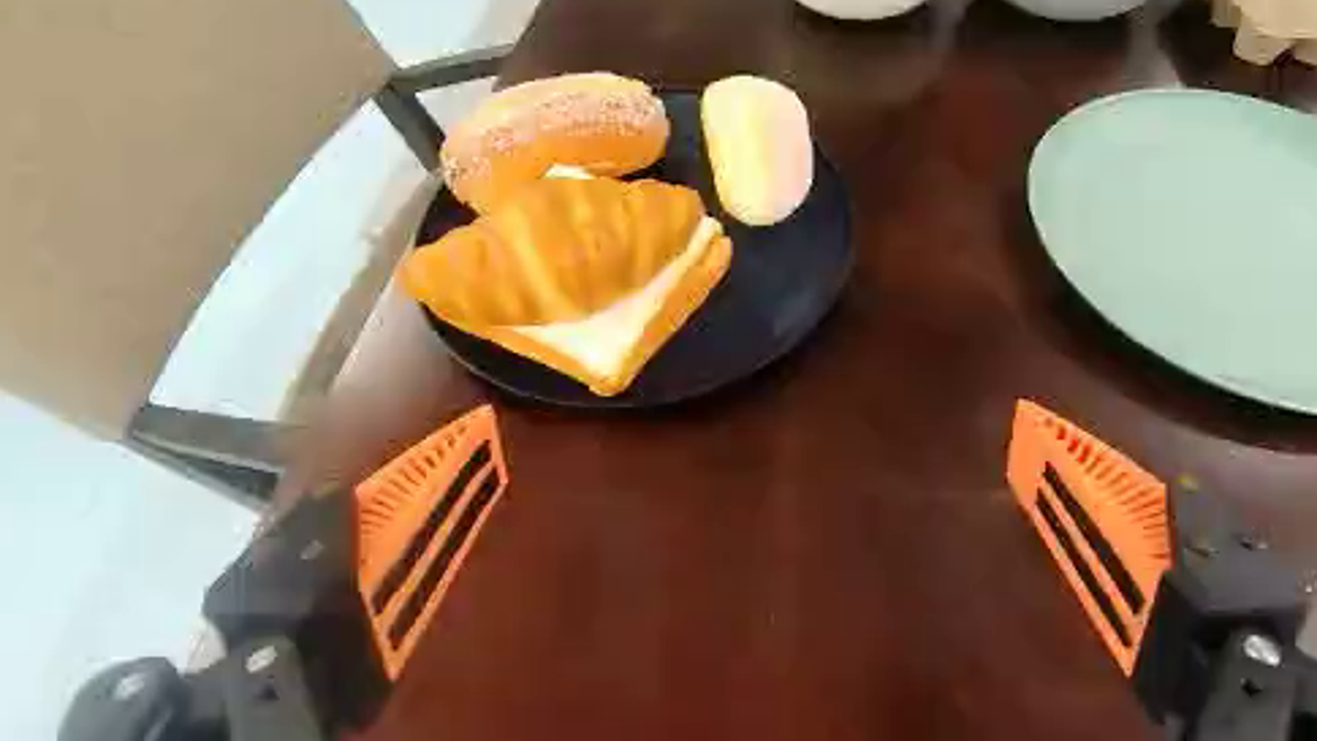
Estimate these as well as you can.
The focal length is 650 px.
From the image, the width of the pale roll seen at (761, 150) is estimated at 61 millimeters.
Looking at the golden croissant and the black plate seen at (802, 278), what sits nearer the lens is the golden croissant.
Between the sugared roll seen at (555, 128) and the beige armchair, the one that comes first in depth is the sugared roll.
